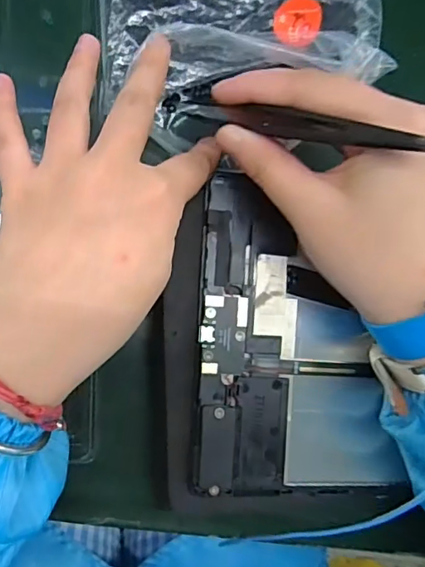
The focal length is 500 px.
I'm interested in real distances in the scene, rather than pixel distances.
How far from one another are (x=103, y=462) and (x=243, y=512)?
73mm

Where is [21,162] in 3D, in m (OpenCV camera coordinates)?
(-0.078, -0.049, 0.193)

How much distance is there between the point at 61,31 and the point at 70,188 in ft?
0.335

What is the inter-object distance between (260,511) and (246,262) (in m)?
0.123

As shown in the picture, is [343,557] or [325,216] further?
[343,557]

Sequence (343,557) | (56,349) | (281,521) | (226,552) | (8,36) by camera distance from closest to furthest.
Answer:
(56,349) < (8,36) < (281,521) < (226,552) < (343,557)

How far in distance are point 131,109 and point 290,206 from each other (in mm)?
76

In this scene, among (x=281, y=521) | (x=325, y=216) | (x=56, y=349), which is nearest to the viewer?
(x=56, y=349)

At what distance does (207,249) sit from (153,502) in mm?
130

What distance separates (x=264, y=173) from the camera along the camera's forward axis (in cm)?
21.3

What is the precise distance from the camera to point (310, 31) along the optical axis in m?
0.272

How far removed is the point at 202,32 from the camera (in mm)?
248

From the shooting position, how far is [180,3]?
243 millimetres

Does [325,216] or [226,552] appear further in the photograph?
[226,552]

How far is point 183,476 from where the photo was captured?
0.751ft

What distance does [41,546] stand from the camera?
0.370 metres

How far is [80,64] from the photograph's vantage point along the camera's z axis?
21.3 centimetres

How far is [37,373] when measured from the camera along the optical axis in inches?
6.26

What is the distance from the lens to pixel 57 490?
0.625 feet

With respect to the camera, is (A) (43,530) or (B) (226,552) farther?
(B) (226,552)

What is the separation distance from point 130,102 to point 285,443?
0.169 m

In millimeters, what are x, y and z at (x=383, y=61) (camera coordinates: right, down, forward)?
(74, -100, 248)

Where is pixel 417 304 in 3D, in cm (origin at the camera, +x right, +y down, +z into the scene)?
(7.5, 0.9, 20.8)
